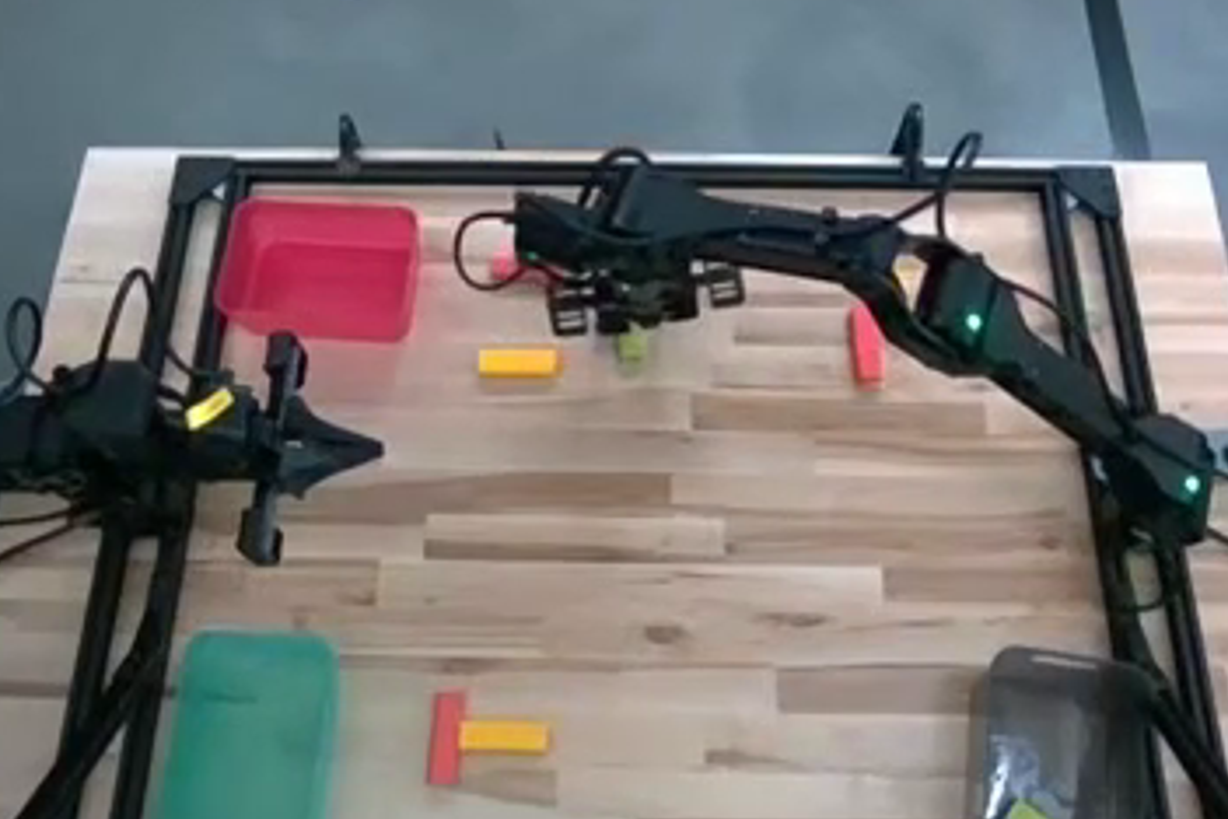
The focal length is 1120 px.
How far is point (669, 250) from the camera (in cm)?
86.5
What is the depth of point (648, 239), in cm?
85.5
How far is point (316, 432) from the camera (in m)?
0.87
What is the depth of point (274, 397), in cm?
88.4
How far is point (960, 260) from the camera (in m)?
0.85
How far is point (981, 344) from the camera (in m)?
0.82
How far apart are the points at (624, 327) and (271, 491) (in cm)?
36.2
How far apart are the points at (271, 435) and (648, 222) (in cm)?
34.0
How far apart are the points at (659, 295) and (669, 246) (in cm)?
12.4
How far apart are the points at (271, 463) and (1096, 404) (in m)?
0.65
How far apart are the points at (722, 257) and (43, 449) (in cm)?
54.0
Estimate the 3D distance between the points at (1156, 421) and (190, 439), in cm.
77.2
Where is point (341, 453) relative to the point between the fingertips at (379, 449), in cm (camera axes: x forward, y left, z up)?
-1.2, 2.8, -0.2
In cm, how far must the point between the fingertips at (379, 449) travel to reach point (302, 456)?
5.9
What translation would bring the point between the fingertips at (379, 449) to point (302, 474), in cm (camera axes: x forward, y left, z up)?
0.4, 6.2, -2.0
